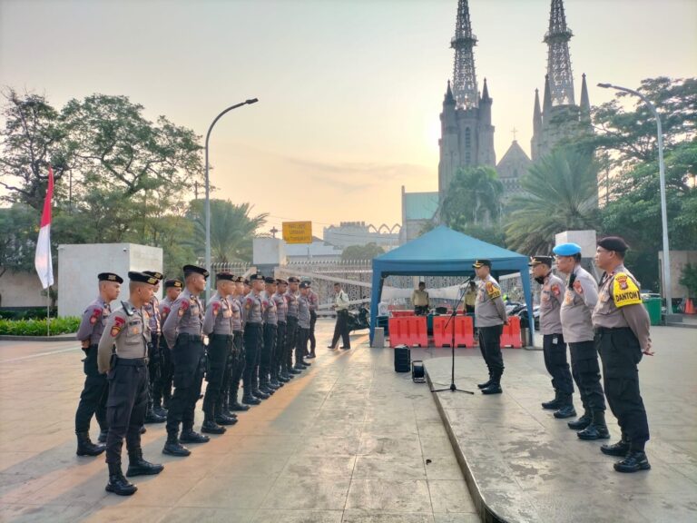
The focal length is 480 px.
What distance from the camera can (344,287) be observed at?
2664cm

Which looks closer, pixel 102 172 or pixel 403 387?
pixel 403 387

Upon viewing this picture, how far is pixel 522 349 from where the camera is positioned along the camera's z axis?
12.1m

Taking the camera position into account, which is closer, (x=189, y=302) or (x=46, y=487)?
(x=46, y=487)

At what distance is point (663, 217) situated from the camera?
18781 millimetres

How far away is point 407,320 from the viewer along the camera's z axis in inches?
505

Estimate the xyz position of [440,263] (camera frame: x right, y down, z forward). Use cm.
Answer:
(238, 6, 1233)

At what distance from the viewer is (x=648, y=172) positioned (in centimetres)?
2453

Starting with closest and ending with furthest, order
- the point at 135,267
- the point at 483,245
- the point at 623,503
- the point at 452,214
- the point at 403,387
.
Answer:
the point at 623,503, the point at 403,387, the point at 483,245, the point at 135,267, the point at 452,214

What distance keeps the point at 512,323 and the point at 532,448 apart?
838 centimetres

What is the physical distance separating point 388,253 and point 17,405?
8.56 metres

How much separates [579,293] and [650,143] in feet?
98.3

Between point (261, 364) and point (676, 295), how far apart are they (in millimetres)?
23754

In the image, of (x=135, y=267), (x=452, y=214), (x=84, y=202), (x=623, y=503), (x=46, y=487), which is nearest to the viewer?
(x=623, y=503)

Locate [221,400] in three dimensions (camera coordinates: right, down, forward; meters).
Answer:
(-1.59, 1.75, 6.00)

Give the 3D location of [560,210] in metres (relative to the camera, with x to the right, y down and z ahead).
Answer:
(12.46, -3.01, 28.05)

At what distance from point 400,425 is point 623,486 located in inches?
105

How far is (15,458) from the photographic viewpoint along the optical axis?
488 cm

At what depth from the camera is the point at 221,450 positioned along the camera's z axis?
4.98 meters

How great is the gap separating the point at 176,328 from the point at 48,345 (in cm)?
1277

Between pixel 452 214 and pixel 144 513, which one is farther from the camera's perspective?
pixel 452 214

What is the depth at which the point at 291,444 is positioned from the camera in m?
5.14

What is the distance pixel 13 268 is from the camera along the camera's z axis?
24.5m
